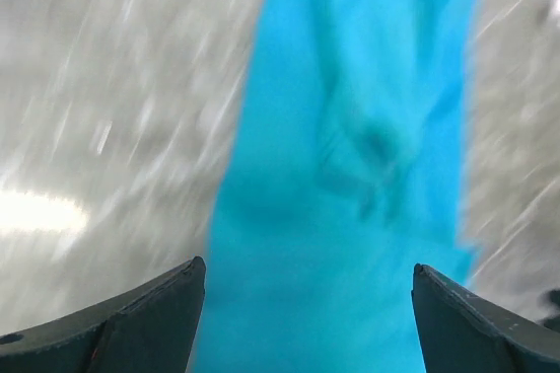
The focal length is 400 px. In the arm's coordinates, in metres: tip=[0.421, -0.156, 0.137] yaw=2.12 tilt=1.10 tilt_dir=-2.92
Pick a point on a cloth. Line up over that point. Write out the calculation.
Cloth: pixel (309, 353)
Spot straight below the gripper: (213, 269)
Gap right in the picture ≈ 0.066 m
Gap up in the picture ≈ -0.057 m
Picture right, in the arm's axes = (cos(yaw), sin(yaw)) = (cos(2.12), sin(2.12)) = (-0.522, 0.853)
Picture up, in the arm's axes = (-sin(yaw), cos(yaw)) = (-0.853, -0.522)
Move = gap right * picture right + gap up * picture up = 0.066 * (-0.522, 0.853) + (-0.057) * (-0.853, -0.522) = (0.014, 0.086) m
Goal = tip + move = (0.421, -0.156) + (0.014, 0.086) = (0.435, -0.070) m
Distance to move = sqrt(0.014^2 + 0.086^2) = 0.087 m
Lined up before moving (within 0.02 m)? 0.087 >= 0.02, so no
